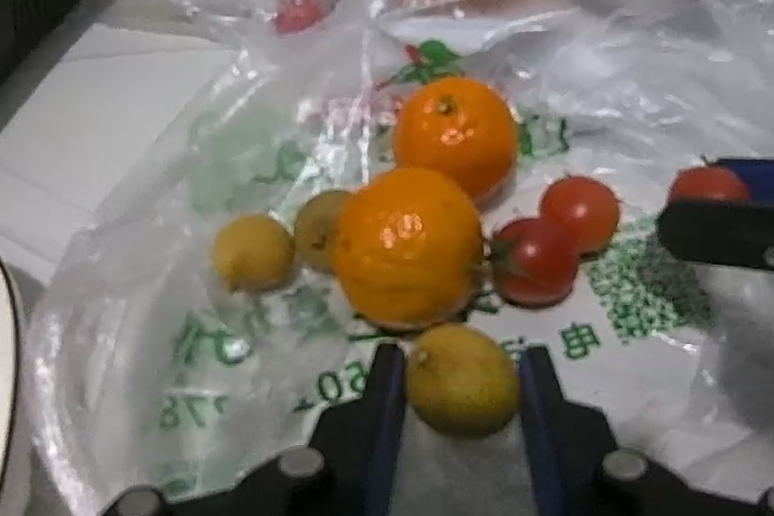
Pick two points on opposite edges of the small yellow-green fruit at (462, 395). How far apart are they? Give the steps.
Actual size ~ 2.5 cm
Edges: (462, 324), (462, 437)
Size in the image = 437 - 324 = 113 px
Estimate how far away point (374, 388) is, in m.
0.104
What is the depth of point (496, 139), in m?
0.182
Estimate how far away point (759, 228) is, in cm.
12.0
